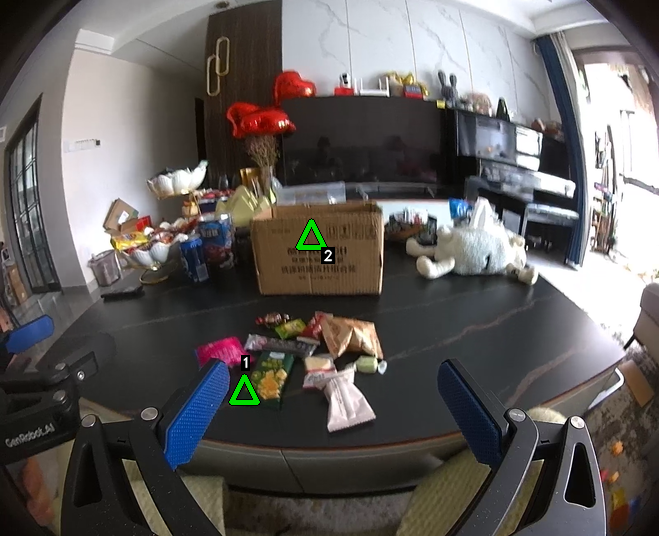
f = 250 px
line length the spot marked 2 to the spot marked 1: 26.9 cm.
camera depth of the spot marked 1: 28.7 cm.
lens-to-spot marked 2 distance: 42.7 cm.
